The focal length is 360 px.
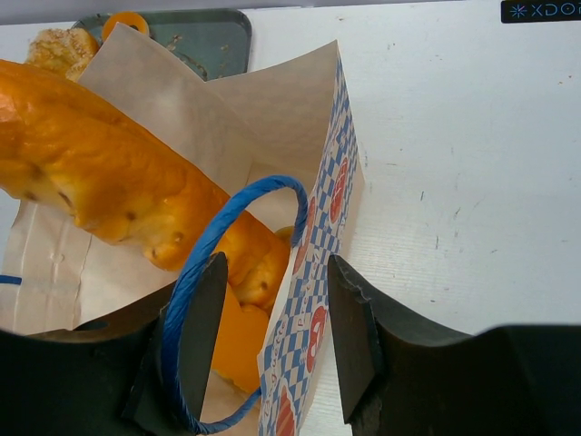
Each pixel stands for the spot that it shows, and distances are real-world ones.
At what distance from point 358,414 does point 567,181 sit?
0.46m

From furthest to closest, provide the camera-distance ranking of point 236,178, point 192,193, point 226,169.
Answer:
1. point 236,178
2. point 226,169
3. point 192,193

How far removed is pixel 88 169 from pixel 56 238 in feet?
0.29

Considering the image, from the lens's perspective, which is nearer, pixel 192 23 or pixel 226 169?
pixel 226 169

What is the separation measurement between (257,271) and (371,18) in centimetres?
41.0

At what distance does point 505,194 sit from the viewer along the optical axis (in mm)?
421

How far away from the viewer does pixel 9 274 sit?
0.704 ft

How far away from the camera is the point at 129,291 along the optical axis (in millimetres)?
258

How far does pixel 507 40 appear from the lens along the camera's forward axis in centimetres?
45.1

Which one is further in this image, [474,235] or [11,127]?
[474,235]

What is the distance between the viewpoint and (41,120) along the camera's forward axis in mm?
166

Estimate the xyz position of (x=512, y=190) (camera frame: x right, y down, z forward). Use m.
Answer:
(0.265, -0.040, 0.420)

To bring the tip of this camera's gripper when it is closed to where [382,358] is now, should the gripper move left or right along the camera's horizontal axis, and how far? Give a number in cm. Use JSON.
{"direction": "right", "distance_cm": 2.3}

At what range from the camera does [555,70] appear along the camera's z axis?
435 millimetres

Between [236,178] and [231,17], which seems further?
[231,17]

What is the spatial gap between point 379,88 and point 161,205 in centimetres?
36.0

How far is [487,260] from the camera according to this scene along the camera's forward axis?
41.2 cm

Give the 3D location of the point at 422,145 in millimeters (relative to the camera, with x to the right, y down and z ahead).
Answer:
(167, -98, 448)

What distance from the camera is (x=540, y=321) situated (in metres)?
0.39

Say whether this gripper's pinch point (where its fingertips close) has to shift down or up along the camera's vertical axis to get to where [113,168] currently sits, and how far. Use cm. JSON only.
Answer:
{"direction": "up", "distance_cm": 4.7}

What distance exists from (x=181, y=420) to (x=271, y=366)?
10.7cm

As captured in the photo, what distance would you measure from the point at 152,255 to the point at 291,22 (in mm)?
424

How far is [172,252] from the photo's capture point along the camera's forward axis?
0.24 meters

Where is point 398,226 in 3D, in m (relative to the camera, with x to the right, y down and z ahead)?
(0.132, 0.004, 0.437)

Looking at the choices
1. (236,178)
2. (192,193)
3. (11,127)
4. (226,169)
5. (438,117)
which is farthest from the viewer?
(438,117)

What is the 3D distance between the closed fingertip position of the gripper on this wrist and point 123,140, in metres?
0.12

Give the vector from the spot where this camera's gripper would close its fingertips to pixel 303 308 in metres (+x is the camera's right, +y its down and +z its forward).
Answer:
(0.015, 0.041, 0.094)
